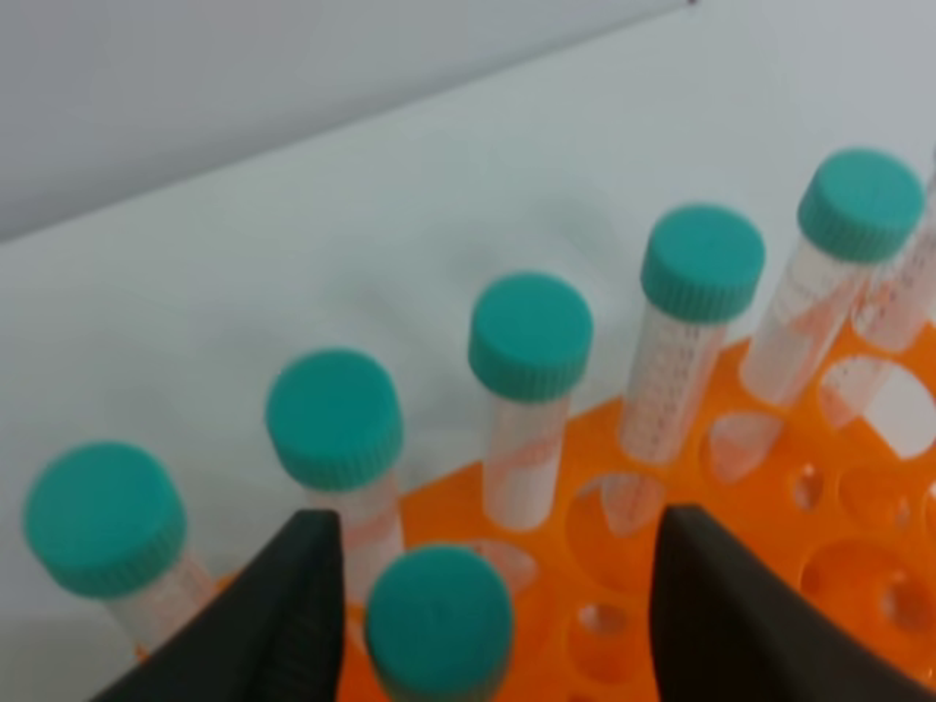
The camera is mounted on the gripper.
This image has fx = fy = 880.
gripper aperture needed for the teal-green screw cap at pixel 704,259 (centimeters)?
2.1 cm

Checking: how far is the teal-green screw cap at pixel 704,259 from the test tube at pixel 531,322 (centimeters)?
3.5 cm

